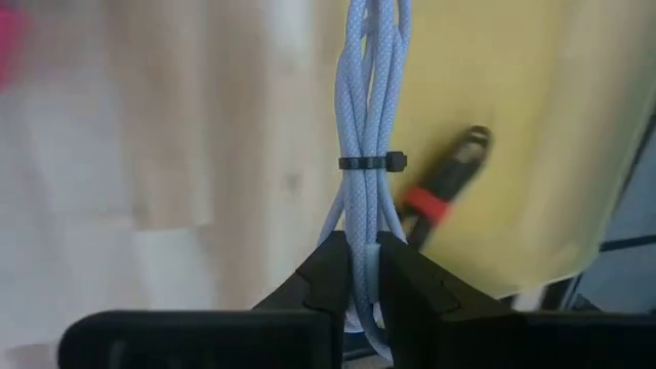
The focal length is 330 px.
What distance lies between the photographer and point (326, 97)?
0.21m

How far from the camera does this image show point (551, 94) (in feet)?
0.86

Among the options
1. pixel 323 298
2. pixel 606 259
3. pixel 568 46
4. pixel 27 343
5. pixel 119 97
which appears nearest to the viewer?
pixel 323 298

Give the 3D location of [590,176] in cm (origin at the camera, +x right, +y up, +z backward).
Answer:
(19.8, 0.7, -24.9)

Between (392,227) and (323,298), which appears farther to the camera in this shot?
(392,227)

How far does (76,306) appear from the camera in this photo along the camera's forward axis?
0.714 ft

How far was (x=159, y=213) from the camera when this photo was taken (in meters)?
0.21

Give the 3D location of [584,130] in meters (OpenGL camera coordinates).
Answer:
(0.192, 0.042, -0.247)

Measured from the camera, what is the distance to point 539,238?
11.35 inches

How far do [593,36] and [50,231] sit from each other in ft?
1.24

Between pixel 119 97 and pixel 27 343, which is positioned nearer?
pixel 119 97

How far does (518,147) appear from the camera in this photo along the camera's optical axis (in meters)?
0.28

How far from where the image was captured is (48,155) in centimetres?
17.8

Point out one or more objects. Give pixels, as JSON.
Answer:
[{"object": "pale blue bundled cable", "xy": [366, 154]}]

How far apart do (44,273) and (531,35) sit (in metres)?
0.36

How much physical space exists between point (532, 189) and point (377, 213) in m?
0.26

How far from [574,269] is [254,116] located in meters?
0.27

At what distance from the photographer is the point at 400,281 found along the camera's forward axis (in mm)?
77
